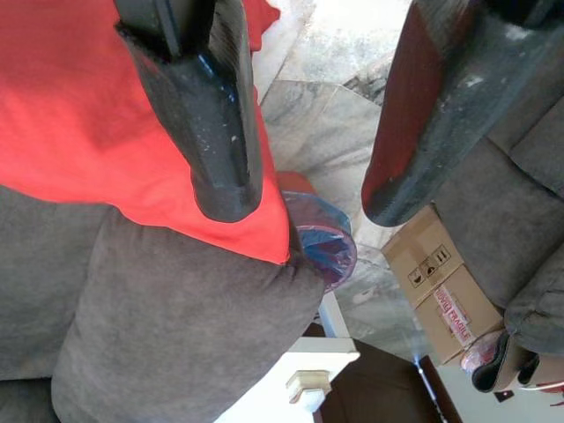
The surface at (21, 173) has a depth from the camera of 25.9 centimeters.
Of the surface at (80, 250) and the surface at (42, 139), the lower depth value goes to the surface at (42, 139).
Looking through the camera, the surface at (404, 253) is about 111.9 centimeters away.
